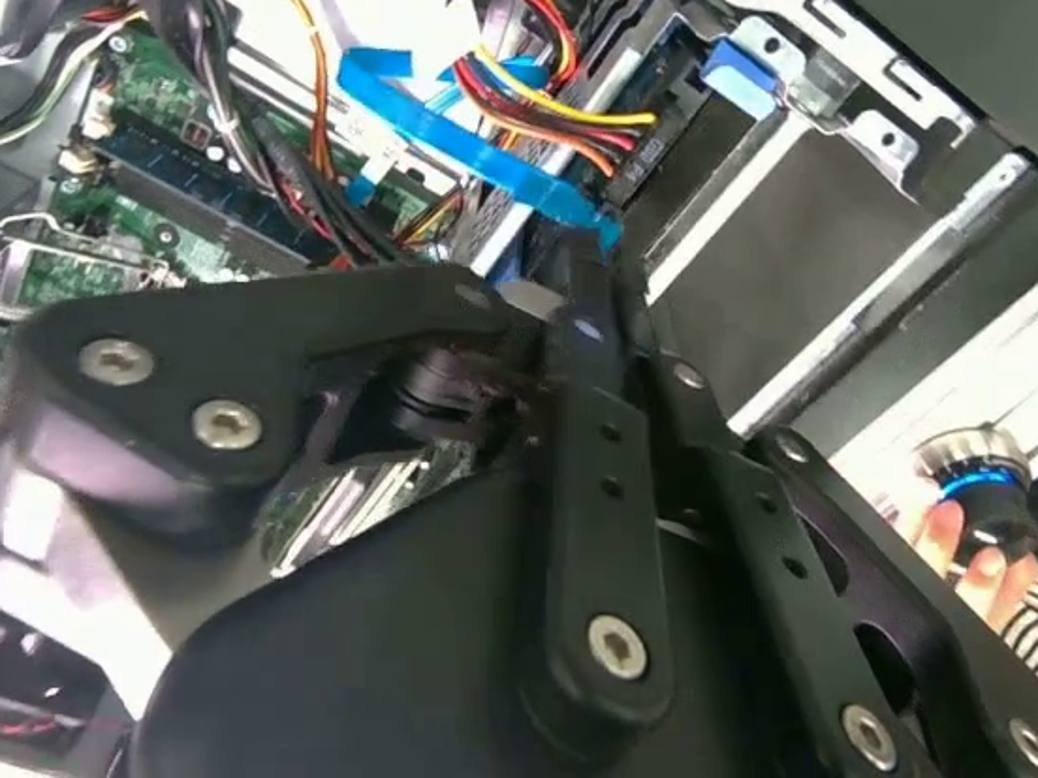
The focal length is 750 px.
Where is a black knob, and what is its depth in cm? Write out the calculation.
Position in the image: (978, 466)
Endpoints: (959, 430), (1013, 563)
Size in pixels = √((1013 - 959)² + (563 - 430)²) = 144 px
Actual size ≈ 7.5 cm
Depth = focal length × actual size / size in pixels = 750 × 7.5 / 144 = 39.1 cm
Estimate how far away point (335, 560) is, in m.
0.067
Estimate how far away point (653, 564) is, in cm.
7.3
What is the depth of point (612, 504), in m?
0.078
